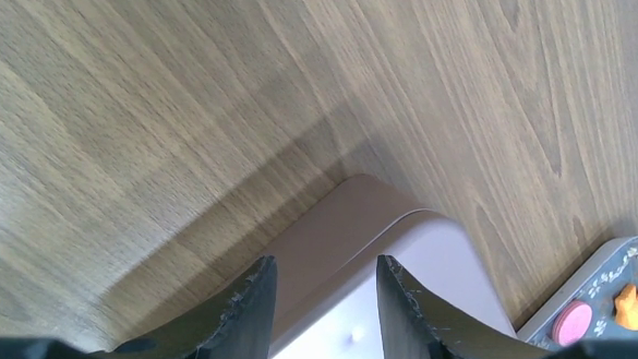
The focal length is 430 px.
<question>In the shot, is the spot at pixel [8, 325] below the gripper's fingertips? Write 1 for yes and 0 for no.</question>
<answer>1</answer>
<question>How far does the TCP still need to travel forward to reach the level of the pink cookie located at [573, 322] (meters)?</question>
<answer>0.087</answer>
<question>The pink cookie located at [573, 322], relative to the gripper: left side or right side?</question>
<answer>right</answer>
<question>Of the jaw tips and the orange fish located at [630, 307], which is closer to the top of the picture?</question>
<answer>the jaw tips</answer>
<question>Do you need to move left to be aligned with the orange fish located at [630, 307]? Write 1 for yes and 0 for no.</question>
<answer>0</answer>
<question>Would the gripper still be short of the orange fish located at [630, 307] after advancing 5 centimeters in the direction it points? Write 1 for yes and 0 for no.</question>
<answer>1</answer>
